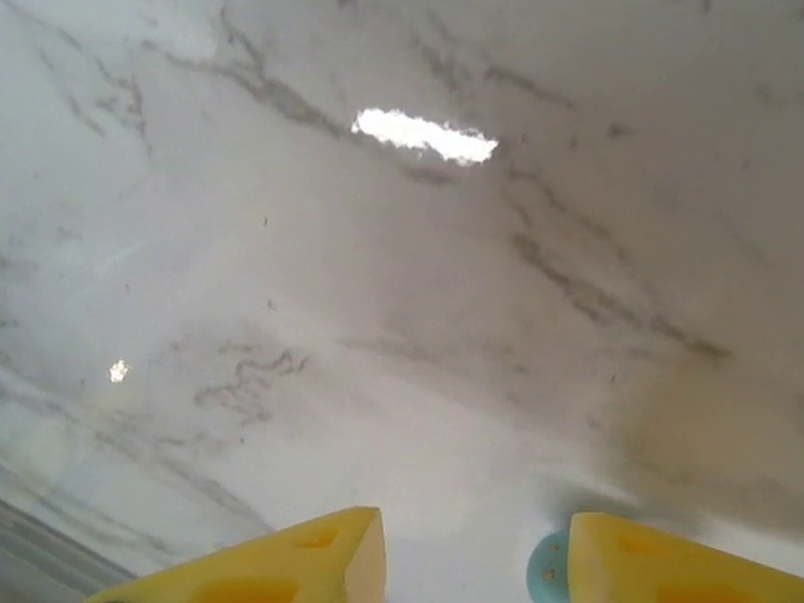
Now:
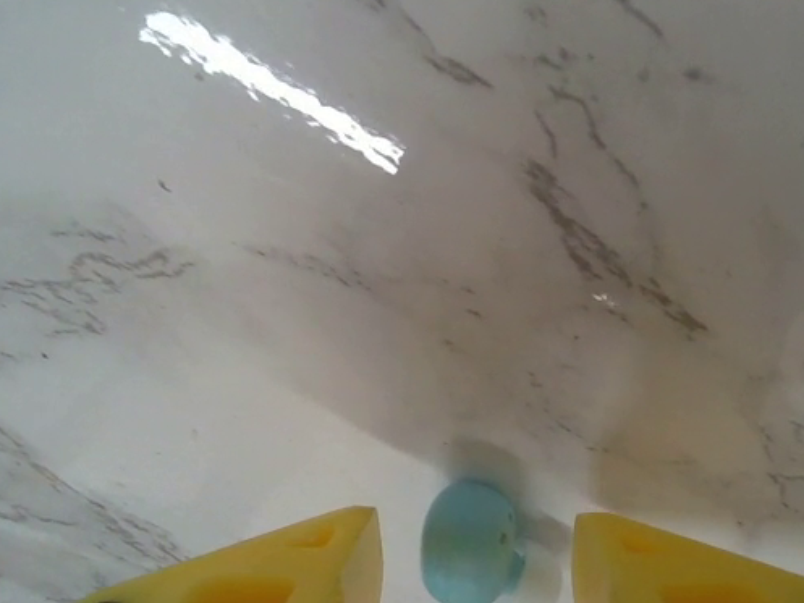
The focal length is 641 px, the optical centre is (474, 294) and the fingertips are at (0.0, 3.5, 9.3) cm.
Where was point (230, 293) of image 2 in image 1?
[339, 378]
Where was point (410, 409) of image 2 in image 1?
[500, 460]
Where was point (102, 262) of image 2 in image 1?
[253, 367]
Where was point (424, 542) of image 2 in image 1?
[532, 575]
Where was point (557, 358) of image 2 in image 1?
[603, 399]
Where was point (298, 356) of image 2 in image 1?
[402, 422]
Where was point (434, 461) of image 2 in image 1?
[535, 502]
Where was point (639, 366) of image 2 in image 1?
[681, 397]
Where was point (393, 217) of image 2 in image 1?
[429, 300]
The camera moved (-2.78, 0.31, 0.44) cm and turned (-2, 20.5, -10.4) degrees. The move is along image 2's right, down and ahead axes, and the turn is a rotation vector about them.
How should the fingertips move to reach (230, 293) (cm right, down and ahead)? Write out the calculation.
Match in image 1: (339, 378)
Lens distortion: small
With the camera's turn undone = (339, 378) rotated by (2, -20.5, 10.4) degrees = (56, 314)
Shift in x = 56 - 230 = -174 px
Pixels from centre = 56 - 474 = -418 px
Depth = (focal length · move right - pixels from centre · move ahead) / shift = (641 · (-2.78) - (-418) · 0.44) / (-174) = (-1781.98 - (-183.92)) / (-174) = -1598.06 / (-174) = 9.2 cm
Right of the camera = (x - centre x) · depth / focal length = (230 - 474) · 9.2 / 641 = -3.5 cm
Down from the camera = (y - centre y) · depth / focal length = (293 - 294) · 9.2 / 641 = 0.0 cm
Offset = (right, down, depth) - fingertips = (-3.5, 0.0, 9.2) - (0.0, 3.5, 9.3) = (-3.5, -3.5, -0.1) cm
Would closing now pinch that exact spot? no
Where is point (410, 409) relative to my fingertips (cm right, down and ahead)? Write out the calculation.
Match in image 1: (500, 460)
Lens distortion: small
With the camera's turn undone = (500, 460) rotated by (2, -20.5, 10.4) degrees = (235, 426)
Shift in x = 235 - 410 = -175 px
Pixels from centre = 235 - 474 = -239 px
Depth = (focal length · move right - pixels from centre · move ahead) / shift = (641 · (-2.78) - (-239) · 0.44) / (-175) = (-1781.98 - (-105.16)) / (-175) = -1676.82 / (-175) = 9.6 cm
Right of the camera = (x - centre x) · depth / focal length = (410 - 474) · 9.6 / 641 = -1.0 cm
Down from the camera = (y - centre y) · depth / focal length = (409 - 294) · 9.6 / 641 = 1.7 cm
Offset = (right, down, depth) - fingertips = (-1.0, 1.7, 9.6) - (0.0, 3.5, 9.3) = (-1.0, -1.8, 0.3) cm
Would closing now pinch that exact spot? maybe
